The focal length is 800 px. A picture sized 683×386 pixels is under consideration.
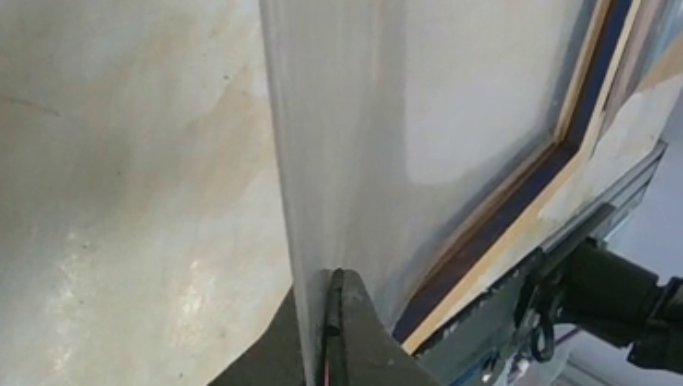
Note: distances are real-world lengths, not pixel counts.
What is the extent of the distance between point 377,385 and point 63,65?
0.07 meters

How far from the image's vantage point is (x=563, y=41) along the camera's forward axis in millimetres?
347

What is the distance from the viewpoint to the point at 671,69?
0.62 meters

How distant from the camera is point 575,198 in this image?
1.793 ft

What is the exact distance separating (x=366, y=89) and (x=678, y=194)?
0.73m

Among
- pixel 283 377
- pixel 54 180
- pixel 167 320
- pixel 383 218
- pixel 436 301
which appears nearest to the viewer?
pixel 283 377

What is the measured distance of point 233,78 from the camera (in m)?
0.16

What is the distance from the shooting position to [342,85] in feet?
0.67

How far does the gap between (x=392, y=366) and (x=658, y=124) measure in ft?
2.26

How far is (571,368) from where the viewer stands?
0.98 meters

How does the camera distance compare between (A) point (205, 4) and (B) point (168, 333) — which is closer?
(A) point (205, 4)

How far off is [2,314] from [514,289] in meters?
0.40

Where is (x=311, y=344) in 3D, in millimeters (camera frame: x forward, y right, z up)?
(106, -4, -20)

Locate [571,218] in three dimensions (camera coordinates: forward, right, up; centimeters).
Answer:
(57.8, 16.5, -1.9)

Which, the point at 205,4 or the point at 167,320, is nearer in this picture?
the point at 205,4

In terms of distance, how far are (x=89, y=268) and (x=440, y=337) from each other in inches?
11.01

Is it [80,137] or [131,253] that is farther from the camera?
[131,253]

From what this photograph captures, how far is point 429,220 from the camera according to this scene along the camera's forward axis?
307 mm

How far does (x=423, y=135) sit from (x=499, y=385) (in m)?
0.38

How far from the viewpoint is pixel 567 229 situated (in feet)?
1.91

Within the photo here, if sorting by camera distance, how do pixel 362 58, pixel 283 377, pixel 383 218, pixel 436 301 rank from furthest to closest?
pixel 436 301 → pixel 383 218 → pixel 362 58 → pixel 283 377

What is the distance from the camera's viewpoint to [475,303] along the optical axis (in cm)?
44.4

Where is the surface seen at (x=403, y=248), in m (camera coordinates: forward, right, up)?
(0.295, 0.023, -0.020)
